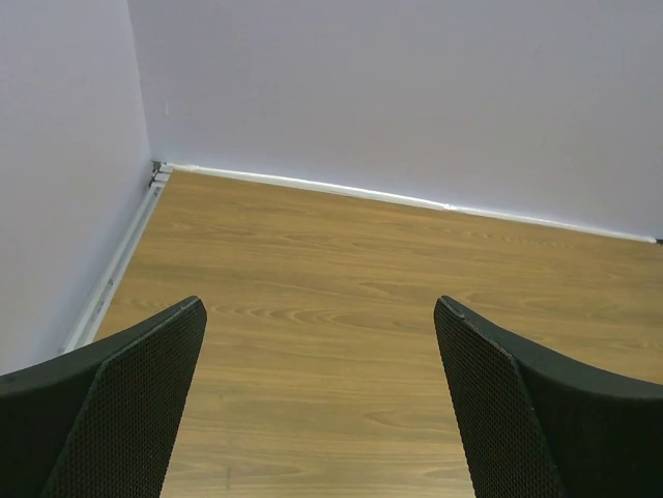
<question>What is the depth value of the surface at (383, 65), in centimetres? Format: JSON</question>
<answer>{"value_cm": 69.0}</answer>
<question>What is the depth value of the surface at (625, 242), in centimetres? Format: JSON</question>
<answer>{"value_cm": 91.7}</answer>
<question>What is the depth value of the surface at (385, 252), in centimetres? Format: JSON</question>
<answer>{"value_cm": 73.5}</answer>
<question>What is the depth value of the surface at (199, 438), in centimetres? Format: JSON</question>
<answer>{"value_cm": 45.8}</answer>
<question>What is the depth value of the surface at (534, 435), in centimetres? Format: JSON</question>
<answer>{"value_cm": 7.6}</answer>
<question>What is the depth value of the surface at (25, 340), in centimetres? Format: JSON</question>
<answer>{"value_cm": 45.3}</answer>
